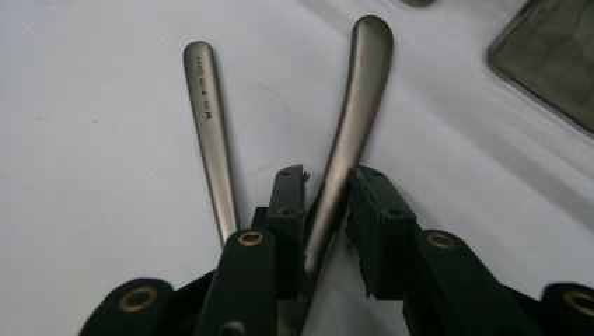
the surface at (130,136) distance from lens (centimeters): 12.0
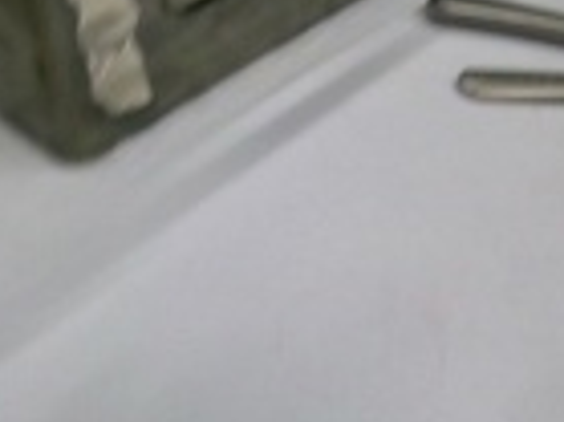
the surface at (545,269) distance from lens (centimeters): 23.0
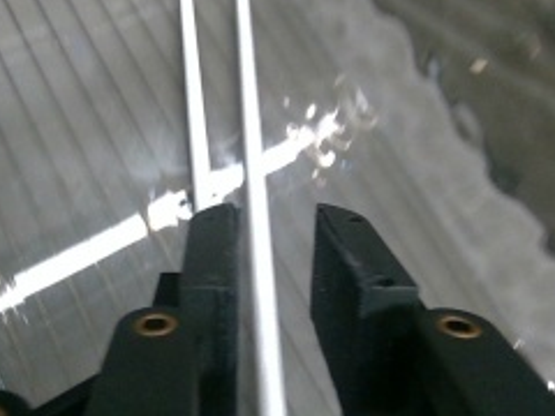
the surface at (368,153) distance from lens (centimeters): 18.7
